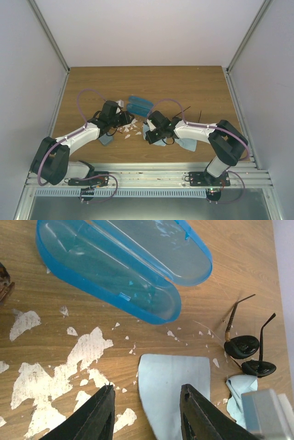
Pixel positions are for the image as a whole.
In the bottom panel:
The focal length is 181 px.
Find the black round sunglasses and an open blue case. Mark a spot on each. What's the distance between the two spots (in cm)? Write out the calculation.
Black round sunglasses: at (242, 347), depth ≈ 30.2 cm
Open blue case: at (124, 266), depth ≈ 20.3 cm
Offset across the image ≈ 21.2 cm
Depth offset = 30.2 - 20.3 = 9.9 cm
Total distance = √(offset across the image² + depth offset²) = √(21.2² + 9.9²) = 23.4 cm
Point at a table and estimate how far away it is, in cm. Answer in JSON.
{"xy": [216, 284], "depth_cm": 32.4}
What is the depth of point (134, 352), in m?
0.201
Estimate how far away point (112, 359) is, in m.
0.184
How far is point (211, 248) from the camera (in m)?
0.327
